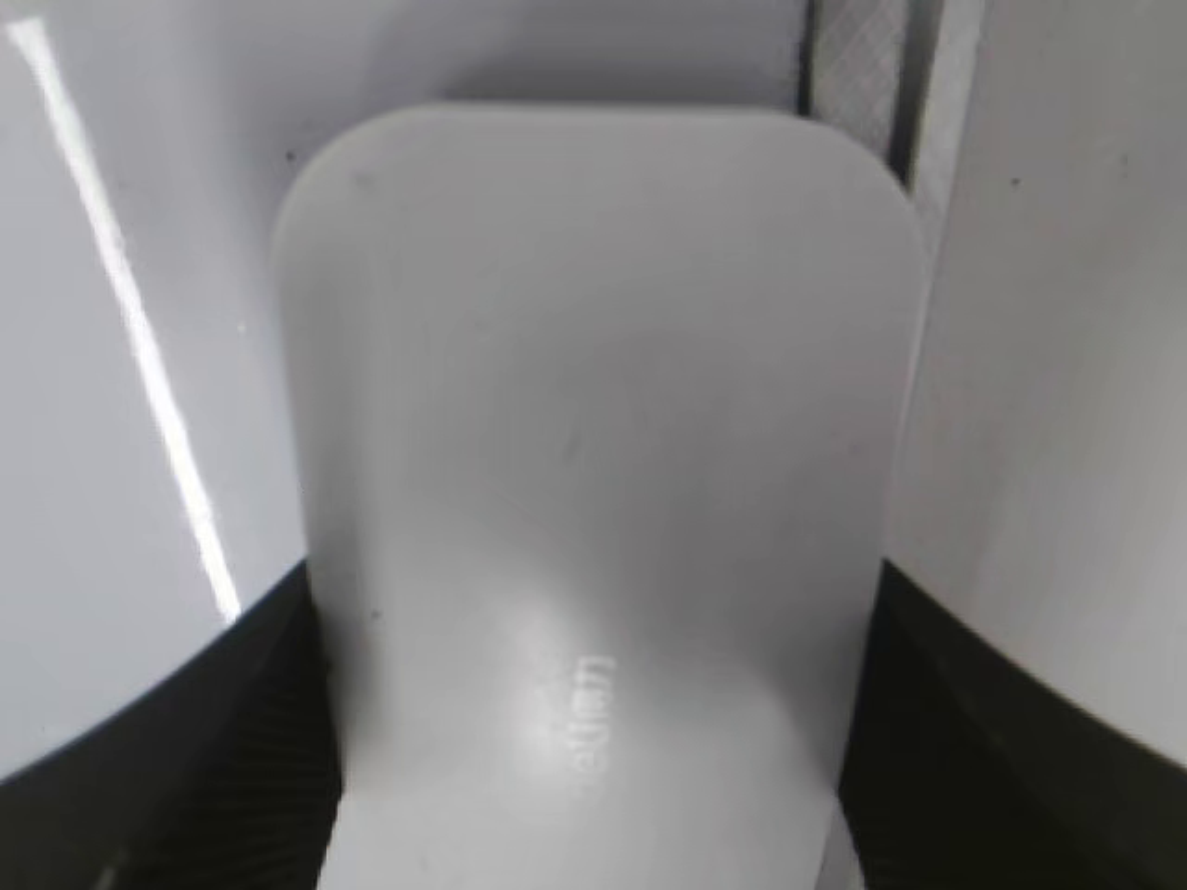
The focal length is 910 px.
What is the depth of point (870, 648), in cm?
9.7
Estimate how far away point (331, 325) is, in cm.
8.7
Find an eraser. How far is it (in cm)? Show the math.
Location: (594, 408)
Opposite edges: (305, 496), (881, 496)
Span in the image = 881 - 305 = 576 px
Actual span ≈ 6.0 cm
Depth = focal length × actual span / span in the image = 910 × 6.0 / 576 = 9.5 cm
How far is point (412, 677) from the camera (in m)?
0.101
